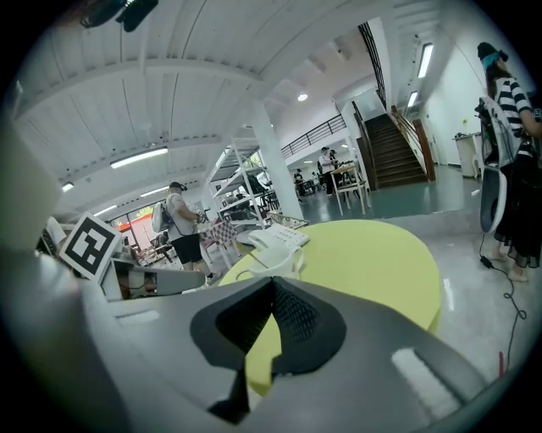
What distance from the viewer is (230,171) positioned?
2964 mm

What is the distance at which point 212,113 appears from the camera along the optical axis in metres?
1.961

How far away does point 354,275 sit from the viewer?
22.6 centimetres

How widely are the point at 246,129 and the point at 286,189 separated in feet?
16.936

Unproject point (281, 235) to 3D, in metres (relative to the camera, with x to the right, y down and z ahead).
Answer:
(0.034, 0.079, 0.478)

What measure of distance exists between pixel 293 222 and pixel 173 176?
14.795 ft

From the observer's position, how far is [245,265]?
41.4cm

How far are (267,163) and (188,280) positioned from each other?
2102 millimetres

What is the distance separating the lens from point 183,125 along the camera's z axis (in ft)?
6.253

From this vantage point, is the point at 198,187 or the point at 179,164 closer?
the point at 179,164

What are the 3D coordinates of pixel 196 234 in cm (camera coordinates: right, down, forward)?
(-106.9, 28.2, 162.0)

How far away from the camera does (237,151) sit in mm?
1758

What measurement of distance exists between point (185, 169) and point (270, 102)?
4908 millimetres

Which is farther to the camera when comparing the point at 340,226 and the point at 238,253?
the point at 238,253

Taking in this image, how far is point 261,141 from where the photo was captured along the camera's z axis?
194.3 cm

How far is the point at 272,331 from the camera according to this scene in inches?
7.54

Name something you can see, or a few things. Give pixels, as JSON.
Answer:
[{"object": "cup", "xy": [275, 262]}]

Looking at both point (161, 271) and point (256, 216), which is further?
point (256, 216)
